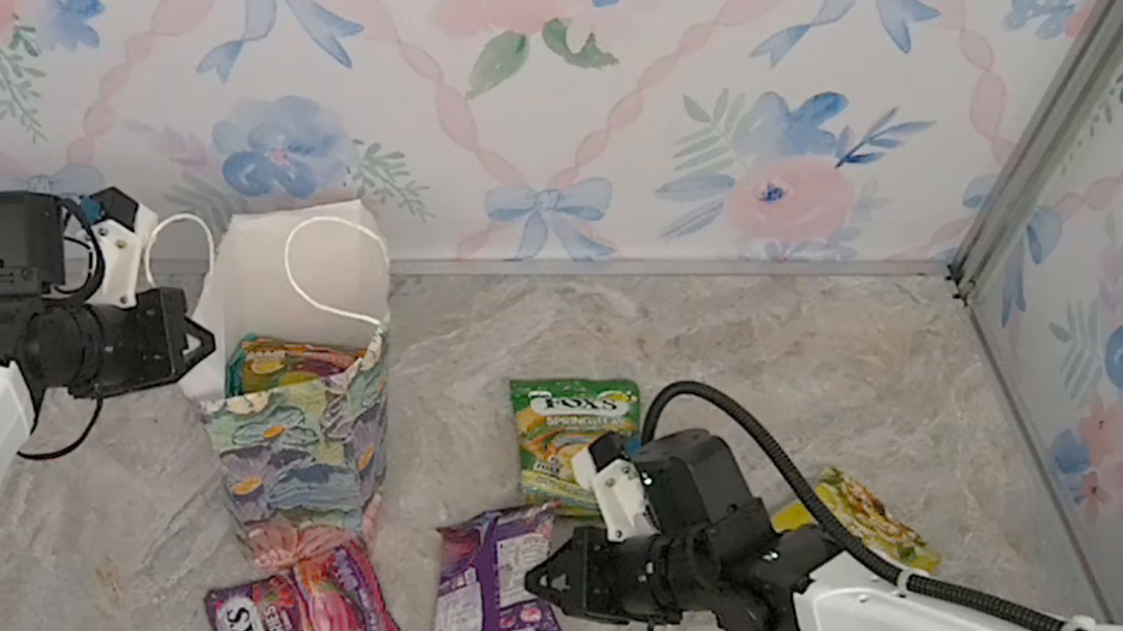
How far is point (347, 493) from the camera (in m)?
0.910
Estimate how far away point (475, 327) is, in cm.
118.4
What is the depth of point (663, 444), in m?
0.746
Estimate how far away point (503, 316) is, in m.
1.195
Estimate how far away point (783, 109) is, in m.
1.113
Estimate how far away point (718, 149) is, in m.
1.149
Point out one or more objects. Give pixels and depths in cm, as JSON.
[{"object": "purple Fox's candy bag", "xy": [313, 624], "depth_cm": 91.2}, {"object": "orange Fox's candy bag", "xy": [255, 367], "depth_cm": 98.1}, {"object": "floral paper bag", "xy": [291, 334], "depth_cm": 100.6}]
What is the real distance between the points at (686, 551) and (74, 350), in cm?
44.2
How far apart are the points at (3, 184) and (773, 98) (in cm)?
84.1
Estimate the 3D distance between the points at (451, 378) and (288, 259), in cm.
34.9
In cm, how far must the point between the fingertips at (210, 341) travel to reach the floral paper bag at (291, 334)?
16.4
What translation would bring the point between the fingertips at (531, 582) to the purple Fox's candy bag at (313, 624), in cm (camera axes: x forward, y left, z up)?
2.8, 18.5, -4.2
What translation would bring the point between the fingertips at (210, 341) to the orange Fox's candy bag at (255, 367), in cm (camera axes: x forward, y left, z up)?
13.1, -1.8, -1.9
